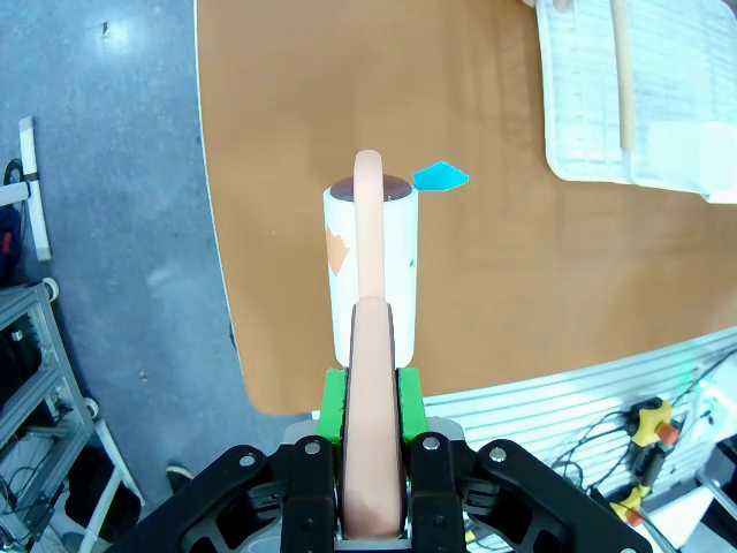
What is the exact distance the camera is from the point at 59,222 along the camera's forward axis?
1.142 m

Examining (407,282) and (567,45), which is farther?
(567,45)

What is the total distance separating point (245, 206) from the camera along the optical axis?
423 millimetres

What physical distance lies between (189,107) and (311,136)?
0.928 meters

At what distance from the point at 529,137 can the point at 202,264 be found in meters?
1.093

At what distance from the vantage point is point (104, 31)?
38.40 inches

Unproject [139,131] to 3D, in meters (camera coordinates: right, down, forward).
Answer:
(-0.709, -0.468, 1.103)

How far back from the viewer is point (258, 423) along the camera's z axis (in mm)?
1452

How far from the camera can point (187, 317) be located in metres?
1.299

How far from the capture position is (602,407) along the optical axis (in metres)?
0.657

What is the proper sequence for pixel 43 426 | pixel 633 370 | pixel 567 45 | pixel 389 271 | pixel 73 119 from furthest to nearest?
pixel 43 426
pixel 73 119
pixel 633 370
pixel 567 45
pixel 389 271

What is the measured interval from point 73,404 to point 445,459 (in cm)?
164.9

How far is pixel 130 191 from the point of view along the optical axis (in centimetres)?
115.5

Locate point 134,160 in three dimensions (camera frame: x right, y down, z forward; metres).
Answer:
(-0.734, -0.382, 1.128)

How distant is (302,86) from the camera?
392 millimetres

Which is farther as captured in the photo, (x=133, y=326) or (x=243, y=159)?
(x=133, y=326)

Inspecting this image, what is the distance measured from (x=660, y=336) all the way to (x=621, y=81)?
0.435 m

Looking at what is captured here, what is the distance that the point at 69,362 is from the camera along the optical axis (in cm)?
129.3

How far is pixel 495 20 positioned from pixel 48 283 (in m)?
1.540

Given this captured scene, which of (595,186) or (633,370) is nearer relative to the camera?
(595,186)

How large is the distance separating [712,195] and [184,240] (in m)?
1.303

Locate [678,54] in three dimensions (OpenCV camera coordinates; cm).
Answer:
(44.6, -32.7, 41.1)

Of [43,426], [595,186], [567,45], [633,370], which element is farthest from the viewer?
[43,426]
